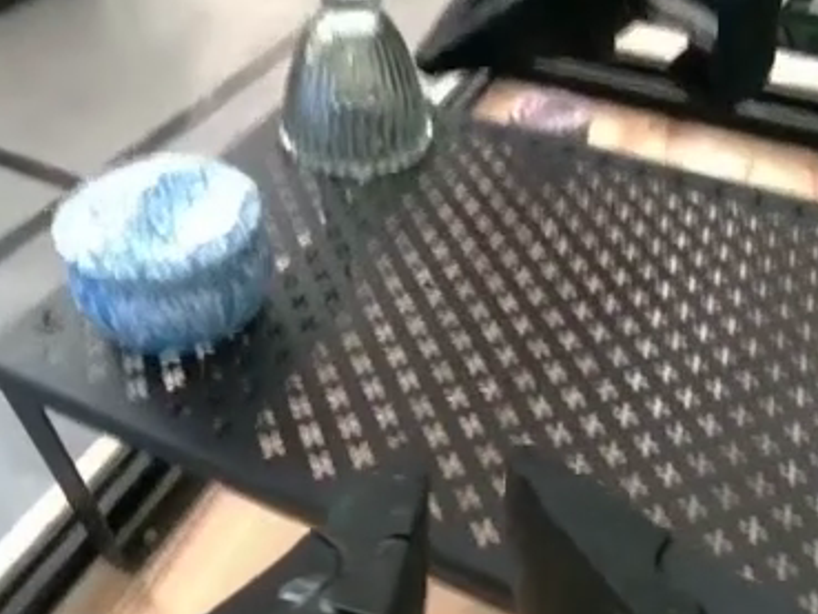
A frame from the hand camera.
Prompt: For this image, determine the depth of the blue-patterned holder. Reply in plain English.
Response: 20.4 cm from the camera.

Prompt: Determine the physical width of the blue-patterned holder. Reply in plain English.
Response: Best guess: 5.7 cm.

